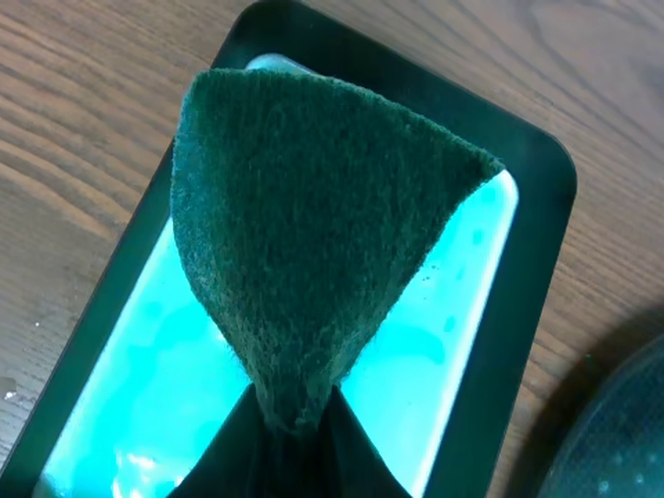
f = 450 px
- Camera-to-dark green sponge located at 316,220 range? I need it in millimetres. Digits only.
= 79
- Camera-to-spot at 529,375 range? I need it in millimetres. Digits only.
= 262
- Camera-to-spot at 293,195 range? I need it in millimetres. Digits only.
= 80
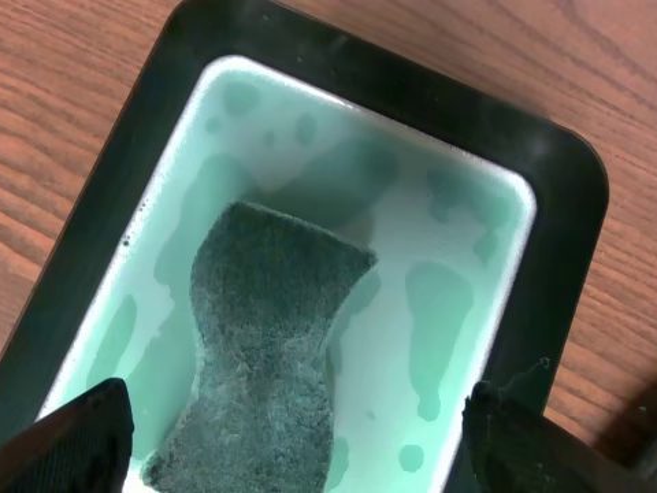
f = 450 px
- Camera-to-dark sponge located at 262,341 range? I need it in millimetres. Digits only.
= 164
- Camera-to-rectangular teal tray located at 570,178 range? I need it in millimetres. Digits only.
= 225
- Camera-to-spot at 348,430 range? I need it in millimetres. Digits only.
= 195
